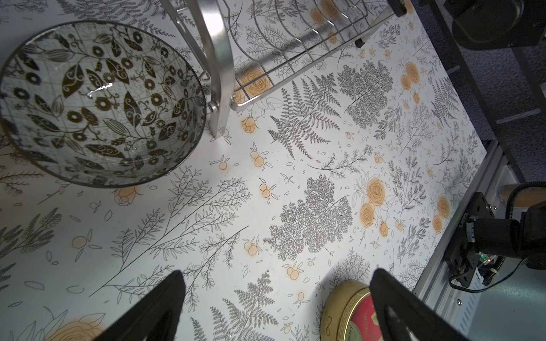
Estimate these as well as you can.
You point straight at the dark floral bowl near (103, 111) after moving 6.1 in left and 2.1 in up.
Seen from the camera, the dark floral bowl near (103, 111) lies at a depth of 6.7 in.
